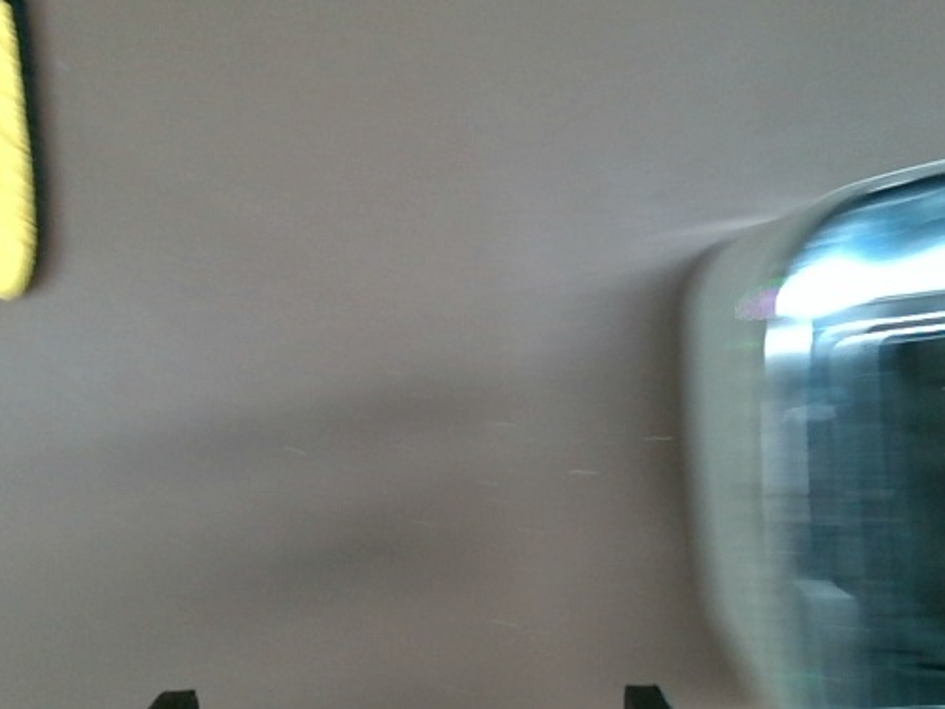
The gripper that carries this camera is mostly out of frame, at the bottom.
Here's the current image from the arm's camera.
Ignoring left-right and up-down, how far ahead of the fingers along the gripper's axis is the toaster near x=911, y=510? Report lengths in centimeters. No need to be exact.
about 10 cm
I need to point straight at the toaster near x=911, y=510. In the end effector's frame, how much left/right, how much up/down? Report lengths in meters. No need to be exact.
right: 0.17 m, then up: 0.02 m
